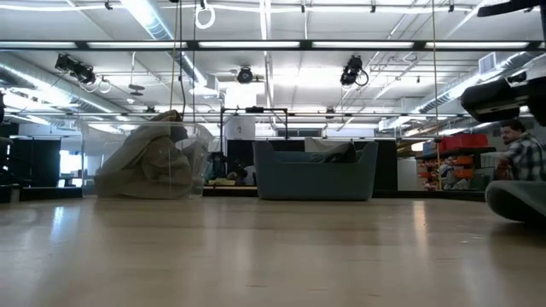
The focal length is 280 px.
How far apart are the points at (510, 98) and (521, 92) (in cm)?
0.9
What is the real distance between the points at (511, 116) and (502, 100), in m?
0.053
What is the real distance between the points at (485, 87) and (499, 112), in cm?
5.6
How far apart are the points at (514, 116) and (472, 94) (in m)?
0.059
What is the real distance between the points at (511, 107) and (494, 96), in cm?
3.3
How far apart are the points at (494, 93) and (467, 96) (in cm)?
2.1
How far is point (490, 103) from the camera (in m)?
0.245
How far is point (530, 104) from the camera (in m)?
0.223
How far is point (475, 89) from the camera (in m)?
0.255
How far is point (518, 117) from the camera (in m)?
0.270
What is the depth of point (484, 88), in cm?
25.0
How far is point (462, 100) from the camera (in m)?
0.264
